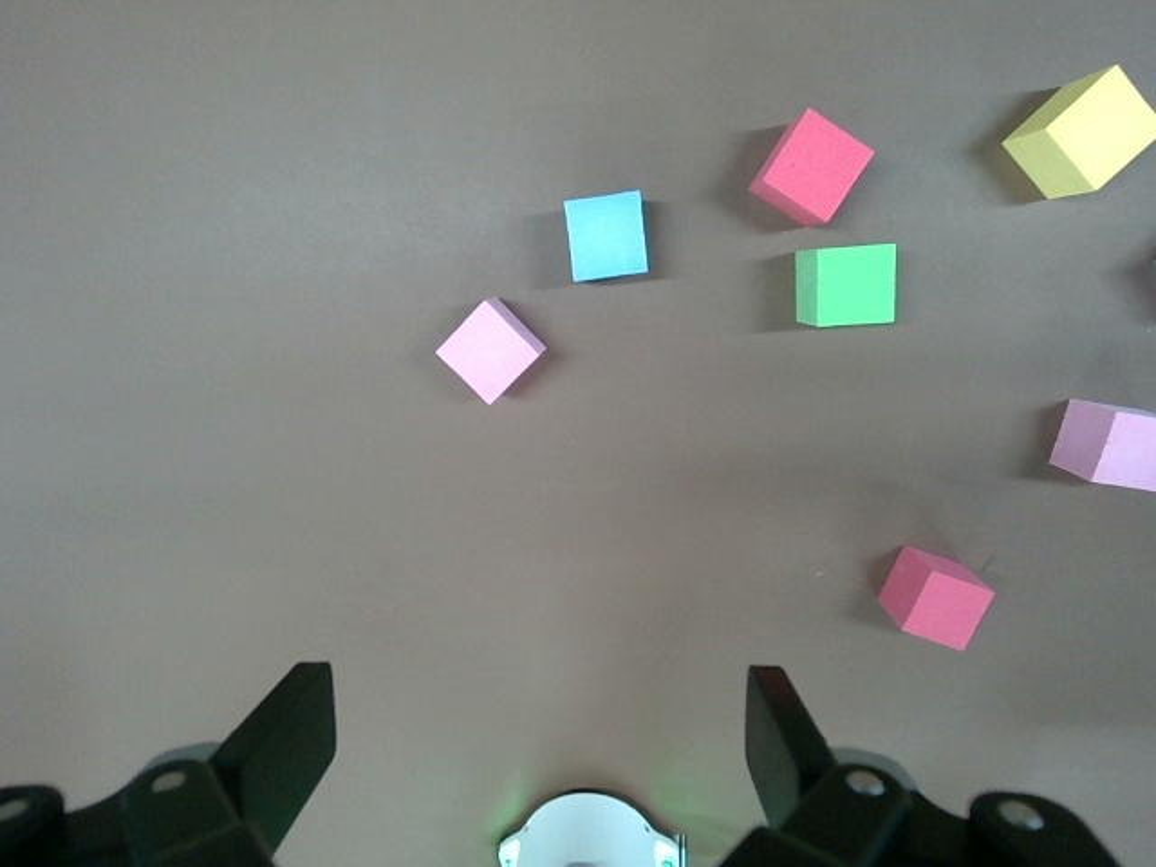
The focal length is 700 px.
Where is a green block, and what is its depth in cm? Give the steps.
Pixel: (844, 284)
Endpoints: (798, 287), (895, 284)
Span in pixels = sqrt((895 - 798)**2 + (287 - 284)**2) = 97 px
Actual span ~ 7.4 cm
Distance = focal length * actual span / span in pixels = 700 * 7.4 / 97 = 53.4 cm
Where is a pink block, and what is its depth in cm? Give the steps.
Pixel: (817, 161)
Endpoints: (775, 146), (846, 193)
Span in pixels = sqrt((846 - 775)**2 + (193 - 146)**2) = 85 px
Actual span ~ 6.4 cm
Distance = focal length * actual span / span in pixels = 700 * 6.4 / 85 = 52.7 cm
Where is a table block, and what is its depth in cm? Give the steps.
Pixel: (1106, 443)
Endpoints: (1101, 483), (1114, 407)
Span in pixels = sqrt((1114 - 1101)**2 + (483 - 407)**2) = 77 px
Actual span ~ 6.2 cm
Distance = focal length * actual span / span in pixels = 700 * 6.2 / 77 = 56.4 cm
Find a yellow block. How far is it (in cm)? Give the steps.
Pixel: (1093, 127)
Endpoints: (1052, 95), (1115, 172)
Span in pixels = sqrt((1115 - 1052)**2 + (172 - 95)**2) = 99 px
Actual span ~ 7.8 cm
Distance = focal length * actual span / span in pixels = 700 * 7.8 / 99 = 55.2 cm
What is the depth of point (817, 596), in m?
0.667
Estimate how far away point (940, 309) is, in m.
0.601
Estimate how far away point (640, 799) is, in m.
0.727
